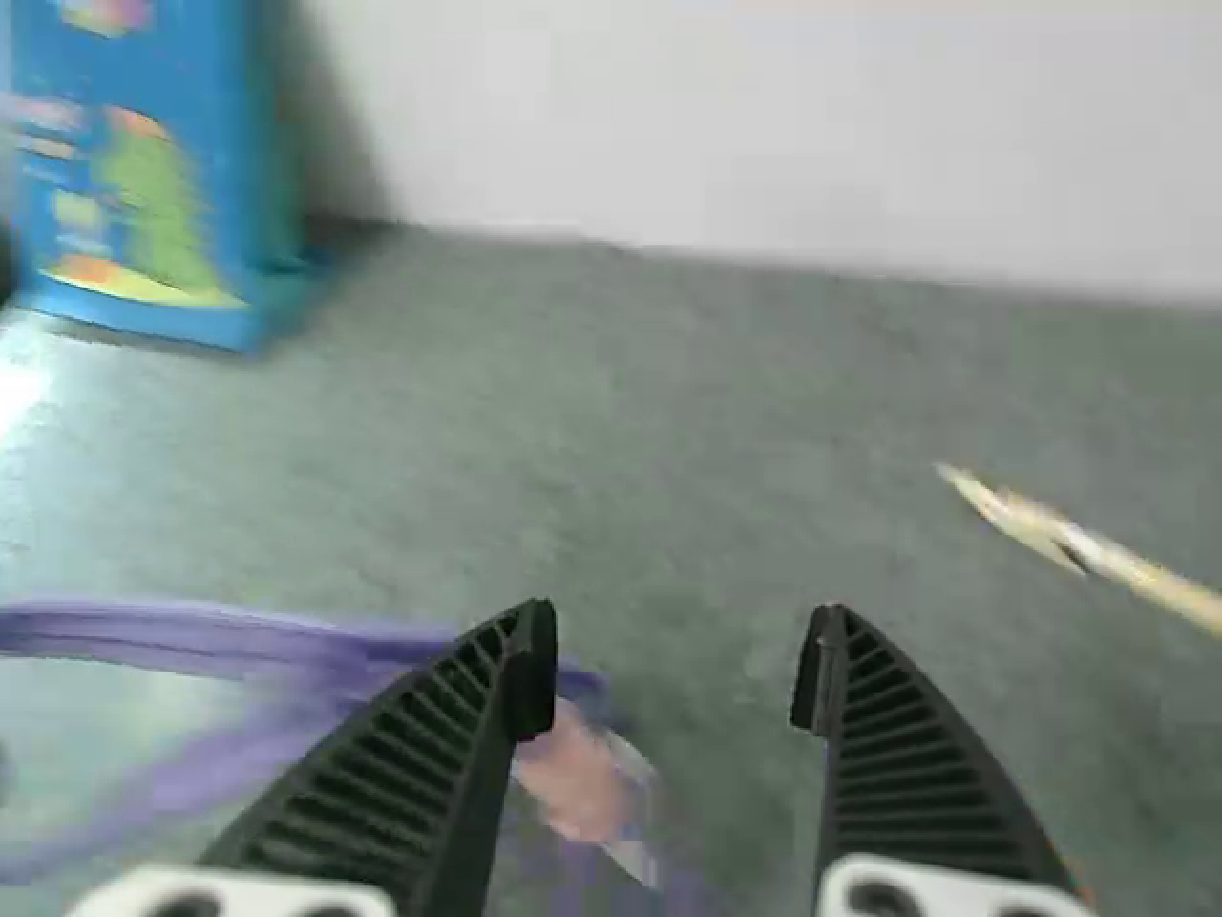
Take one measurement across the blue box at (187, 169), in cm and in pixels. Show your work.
Real size ≈ 16.8 cm
Edges: (16, 187), (286, 160)
Apparent size = √((286 - 16)² + (187 - 160)²) = 271 px
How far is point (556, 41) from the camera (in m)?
0.426
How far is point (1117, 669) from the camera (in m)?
0.286
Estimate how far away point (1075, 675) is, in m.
0.288
